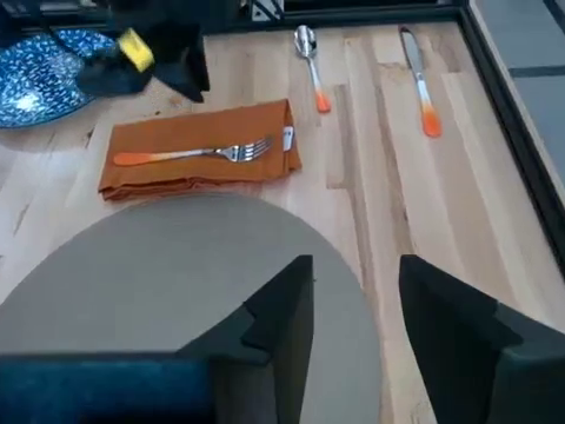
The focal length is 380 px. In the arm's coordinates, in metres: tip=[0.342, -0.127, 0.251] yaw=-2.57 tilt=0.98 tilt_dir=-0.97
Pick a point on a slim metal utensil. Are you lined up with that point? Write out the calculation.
Slim metal utensil: at (243, 152)
Where the gripper would land if lowered vertically: (345, 409)
Error right in the picture ~ -0.113 m
Error up in the picture ~ 0.271 m
Picture right, in the arm's axes = (cos(yaw), sin(yaw)) = (cos(-2.57), sin(-2.57)) = (-0.841, -0.541)
Picture up, in the arm's axes = (-sin(yaw), cos(yaw)) = (0.541, -0.841)
Move = error right * picture right + error up * picture up = -0.113 * (-0.841, -0.541) + 0.271 * (0.541, -0.841) = (0.242, -0.167) m
Goal = tip + move = (0.342, -0.127) + (0.242, -0.167) = (0.584, -0.294) m
Distance to move = sqrt(0.242**2 + (-0.167)**2) = 0.294 m
Lined up (within 0.02 m)? 0.294 >= 0.02, so no
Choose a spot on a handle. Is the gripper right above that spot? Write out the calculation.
Handle: at (431, 119)
Where the gripper would land if lowered vertically: (345, 409)
Error right in the picture ~ 0.123 m
Error up in the picture ~ 0.334 m
Picture right, in the arm's axes = (cos(yaw), sin(yaw)) = (cos(-2.57), sin(-2.57)) = (-0.841, -0.541)
Picture up, in the arm's axes = (-sin(yaw), cos(yaw)) = (0.541, -0.841)
Move = error right * picture right + error up * picture up = 0.123 * (-0.841, -0.541) + 0.334 * (0.541, -0.841) = (0.077, -0.347) m
Goal = tip + move = (0.342, -0.127) + (0.077, -0.347) = (0.419, -0.474) m
Distance to move = sqrt(0.077**2 + (-0.347)**2) = 0.355 m
Lined up (within 0.02 m)? 0.355 >= 0.02, so no
